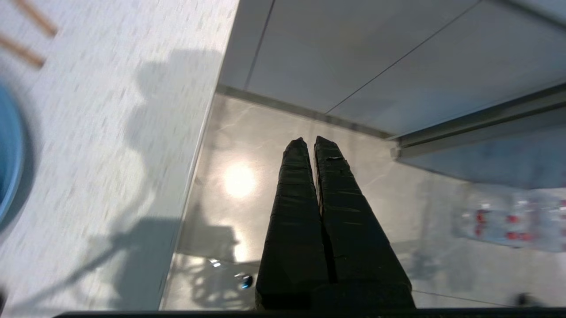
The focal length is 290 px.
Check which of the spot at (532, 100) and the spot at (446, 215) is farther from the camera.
the spot at (446, 215)
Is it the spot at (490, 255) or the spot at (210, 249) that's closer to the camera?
the spot at (210, 249)
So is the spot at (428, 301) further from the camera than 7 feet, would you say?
no
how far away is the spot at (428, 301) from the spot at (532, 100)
roughly 3 feet
